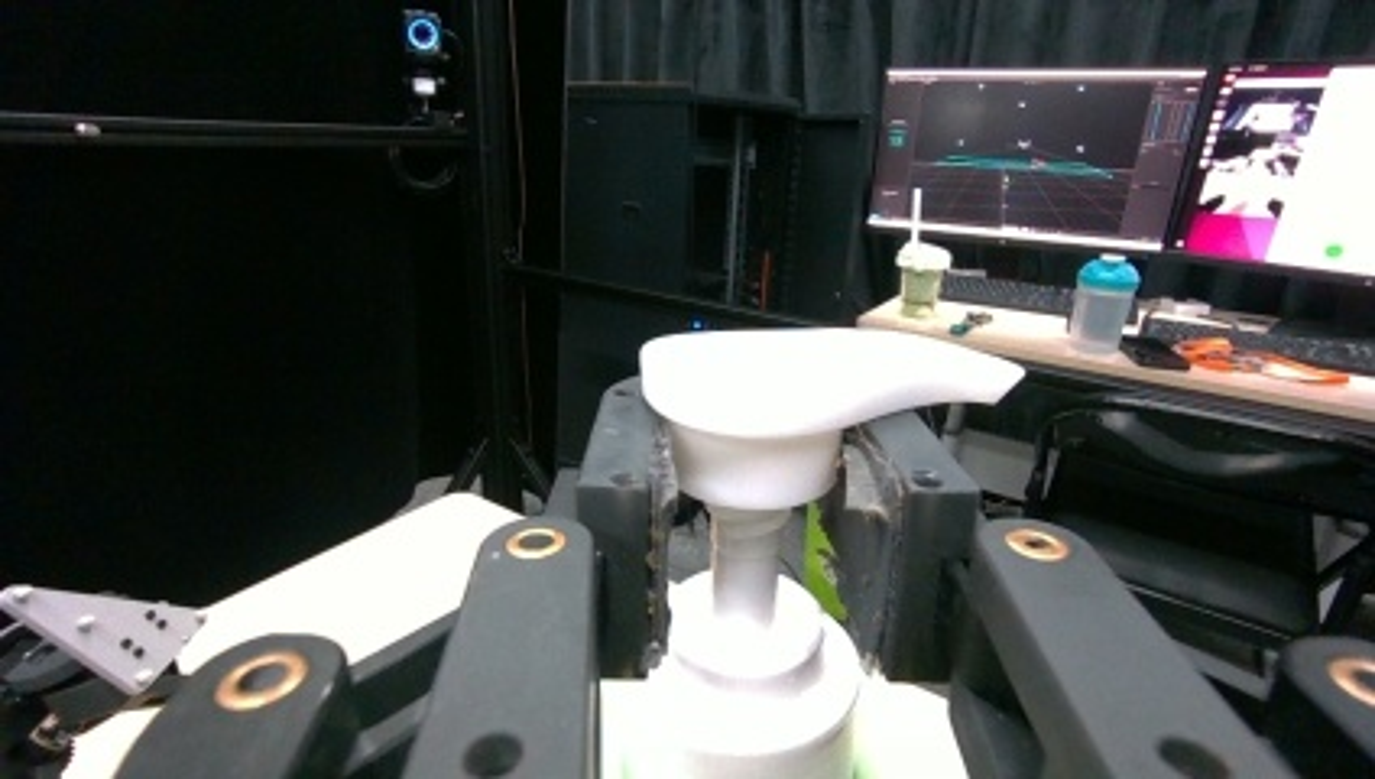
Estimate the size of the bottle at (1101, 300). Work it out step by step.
Actual size ≈ 16.8 cm
Endpoints: (1084, 352), (1117, 253)
Size in pixels = √((1117 − 1084)² + (352 − 253)²) = 104 px
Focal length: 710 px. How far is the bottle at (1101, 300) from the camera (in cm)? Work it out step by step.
Depth = focal length × actual size ÷ size in pixels = 710 × 16.8 ÷ 104 = 114.7 cm
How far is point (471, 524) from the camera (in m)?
0.82
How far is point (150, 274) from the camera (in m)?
1.18
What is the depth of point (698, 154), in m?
2.22
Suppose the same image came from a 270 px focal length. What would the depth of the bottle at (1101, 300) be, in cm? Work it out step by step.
Depth = focal length × actual size ÷ size in pixels = 270 × 16.8 ÷ 104 = 43.6 cm
